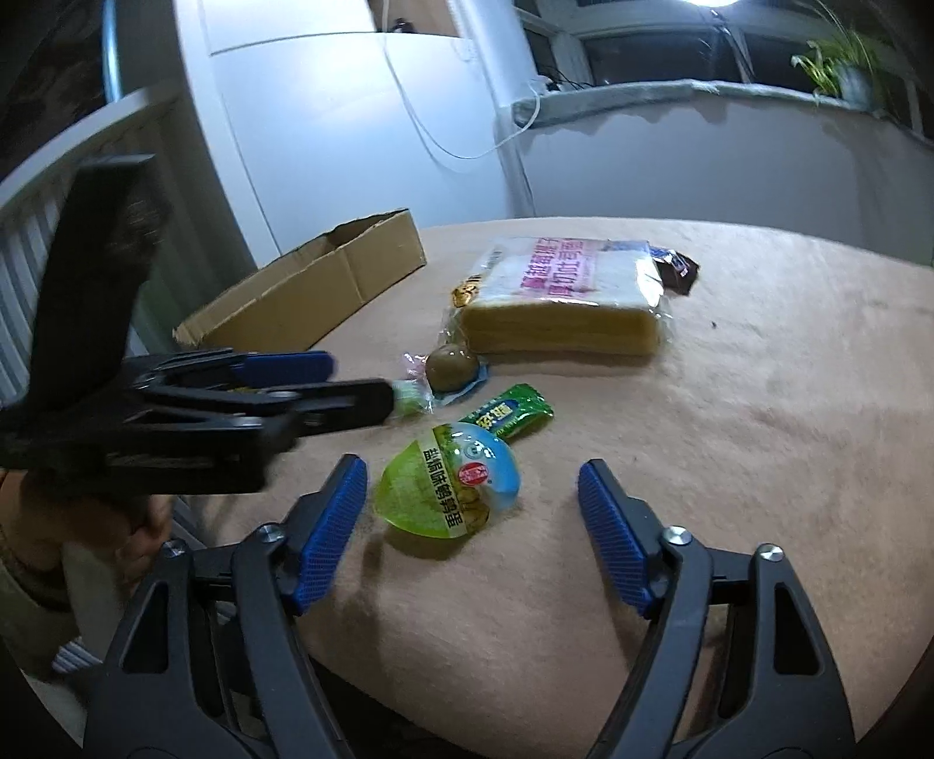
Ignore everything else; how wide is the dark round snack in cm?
2.8
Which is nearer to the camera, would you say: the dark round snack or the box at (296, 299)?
dark round snack
